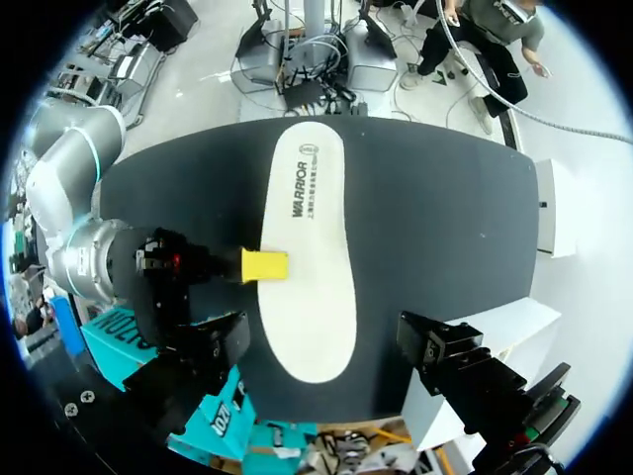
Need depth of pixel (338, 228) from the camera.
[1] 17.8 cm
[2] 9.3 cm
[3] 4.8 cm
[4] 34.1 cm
1
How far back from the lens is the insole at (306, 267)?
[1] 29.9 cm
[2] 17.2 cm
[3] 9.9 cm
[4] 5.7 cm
2
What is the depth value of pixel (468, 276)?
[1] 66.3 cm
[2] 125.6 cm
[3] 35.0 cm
3
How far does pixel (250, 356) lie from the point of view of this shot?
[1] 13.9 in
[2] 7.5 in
1
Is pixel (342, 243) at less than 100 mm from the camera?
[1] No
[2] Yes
1
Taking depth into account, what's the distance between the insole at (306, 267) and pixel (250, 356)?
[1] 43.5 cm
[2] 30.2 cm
2
